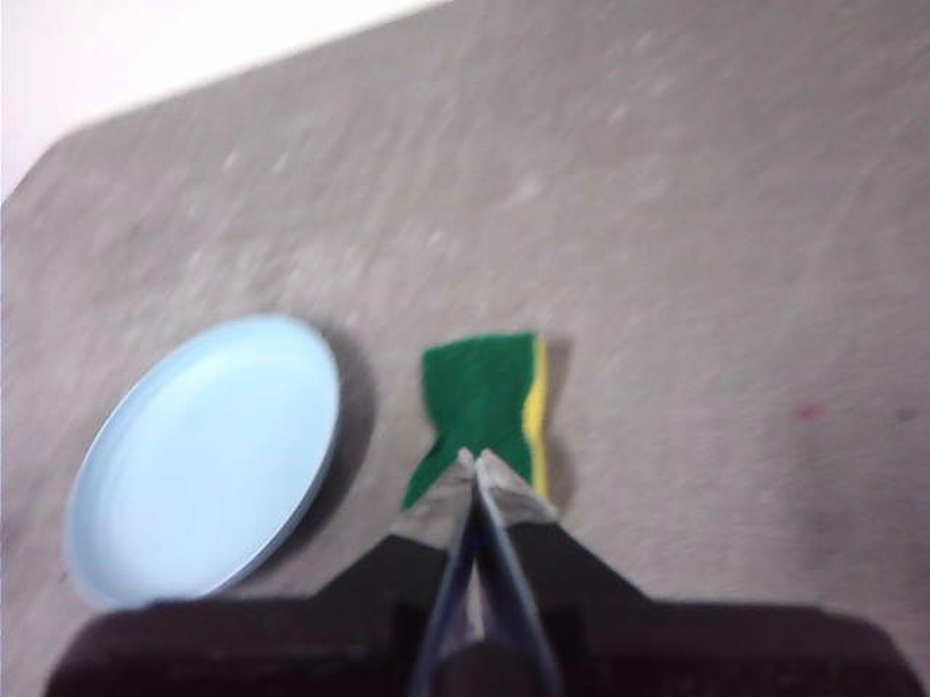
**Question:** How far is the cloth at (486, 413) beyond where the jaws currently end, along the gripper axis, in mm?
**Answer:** 174

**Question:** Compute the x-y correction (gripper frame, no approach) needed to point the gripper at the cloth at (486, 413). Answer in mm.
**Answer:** right: 5, then down: 75

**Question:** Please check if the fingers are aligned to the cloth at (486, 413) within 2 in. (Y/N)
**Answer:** N

